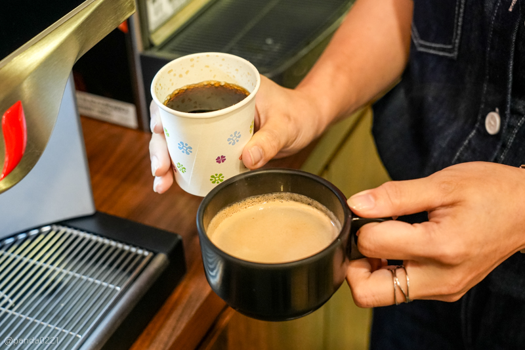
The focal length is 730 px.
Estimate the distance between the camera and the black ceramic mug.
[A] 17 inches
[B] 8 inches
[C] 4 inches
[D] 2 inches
[A] 17 inches
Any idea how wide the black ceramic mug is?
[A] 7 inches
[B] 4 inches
[B] 4 inches
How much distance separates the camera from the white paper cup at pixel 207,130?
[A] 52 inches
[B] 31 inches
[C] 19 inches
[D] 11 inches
[C] 19 inches
